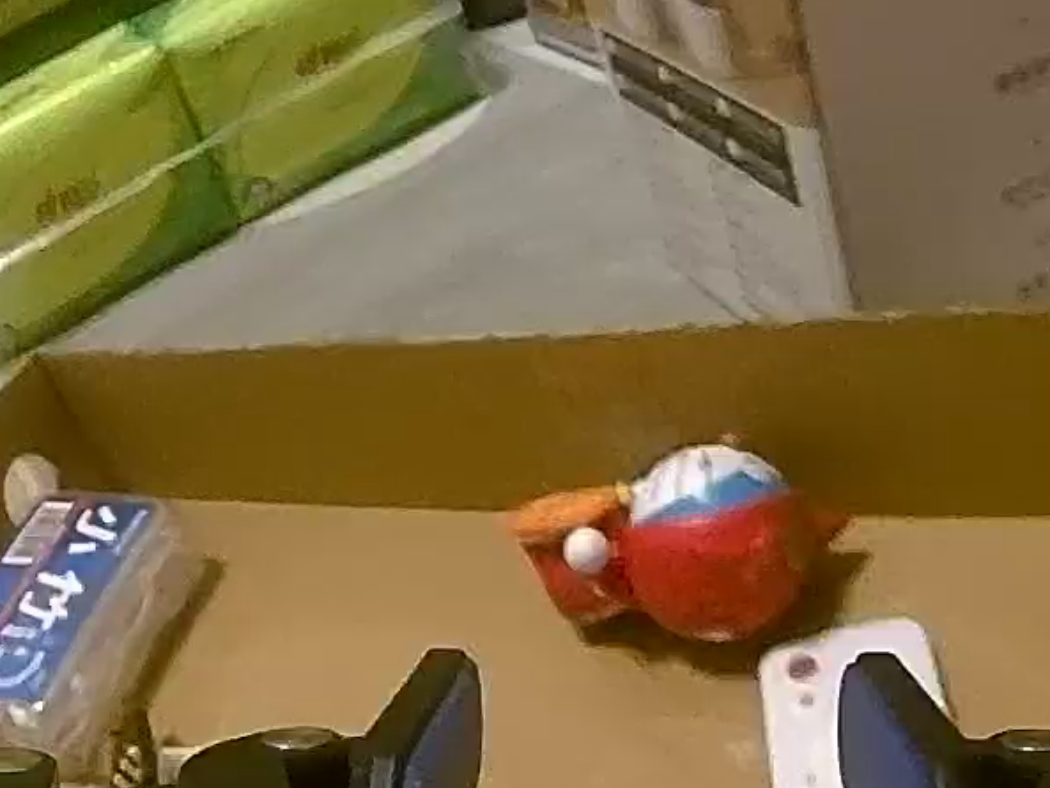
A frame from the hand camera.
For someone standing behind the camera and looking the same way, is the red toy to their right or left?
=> right
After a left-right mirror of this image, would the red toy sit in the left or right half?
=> left
